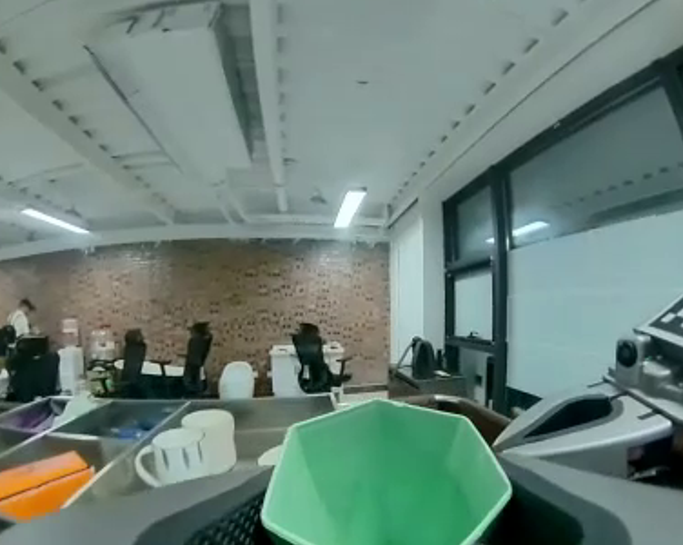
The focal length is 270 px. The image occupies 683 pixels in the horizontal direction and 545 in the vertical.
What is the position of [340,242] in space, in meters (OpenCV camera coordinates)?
(-0.018, -0.491, 4.554)

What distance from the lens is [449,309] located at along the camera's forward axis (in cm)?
318.2

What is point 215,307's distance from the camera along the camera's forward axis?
4119 millimetres

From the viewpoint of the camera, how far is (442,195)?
10.785ft

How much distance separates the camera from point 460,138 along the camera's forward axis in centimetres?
234.9

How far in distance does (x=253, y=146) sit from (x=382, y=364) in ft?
11.747

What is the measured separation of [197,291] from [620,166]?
498.6cm

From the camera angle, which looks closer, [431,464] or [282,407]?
[431,464]

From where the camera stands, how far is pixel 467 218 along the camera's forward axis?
302.5cm

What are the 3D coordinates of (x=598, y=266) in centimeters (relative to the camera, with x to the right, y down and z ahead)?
(163.3, -12.2, 133.9)

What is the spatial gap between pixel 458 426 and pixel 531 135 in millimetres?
2677

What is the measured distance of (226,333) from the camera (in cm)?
408.7

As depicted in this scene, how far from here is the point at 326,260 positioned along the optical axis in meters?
4.475

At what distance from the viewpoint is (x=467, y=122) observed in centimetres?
222.4

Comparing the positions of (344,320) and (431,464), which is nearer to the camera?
(431,464)

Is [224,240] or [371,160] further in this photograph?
[224,240]

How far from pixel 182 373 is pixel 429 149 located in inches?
146.15

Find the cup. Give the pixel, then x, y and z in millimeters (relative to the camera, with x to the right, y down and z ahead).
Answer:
[386, 505], at (16, 97, 88)
